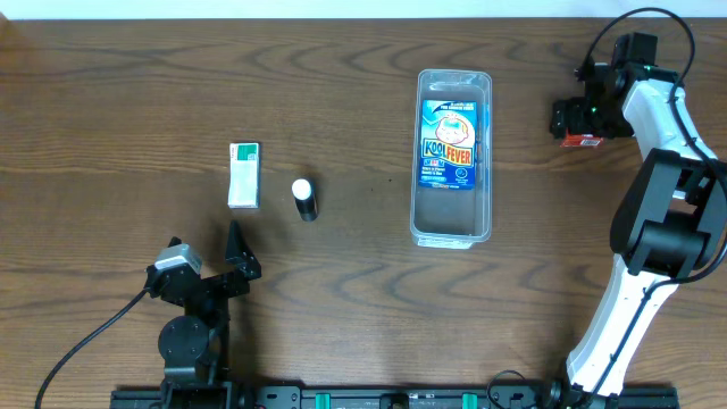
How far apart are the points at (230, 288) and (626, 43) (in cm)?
69.1
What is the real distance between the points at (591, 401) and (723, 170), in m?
0.330
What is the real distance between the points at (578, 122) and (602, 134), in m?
0.047
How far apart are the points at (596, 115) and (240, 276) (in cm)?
61.4
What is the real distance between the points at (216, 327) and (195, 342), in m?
0.084
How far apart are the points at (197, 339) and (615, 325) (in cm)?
49.4
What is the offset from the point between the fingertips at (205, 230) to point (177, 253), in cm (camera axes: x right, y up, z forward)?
-4.1, -3.5, 0.3
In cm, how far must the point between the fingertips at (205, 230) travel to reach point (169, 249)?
5.5
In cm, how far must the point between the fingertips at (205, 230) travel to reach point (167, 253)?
6.1
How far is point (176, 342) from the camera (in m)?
0.588
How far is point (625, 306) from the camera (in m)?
0.611
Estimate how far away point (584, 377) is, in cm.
66.6
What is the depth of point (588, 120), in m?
0.869
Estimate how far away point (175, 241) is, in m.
0.762
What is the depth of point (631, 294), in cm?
60.1
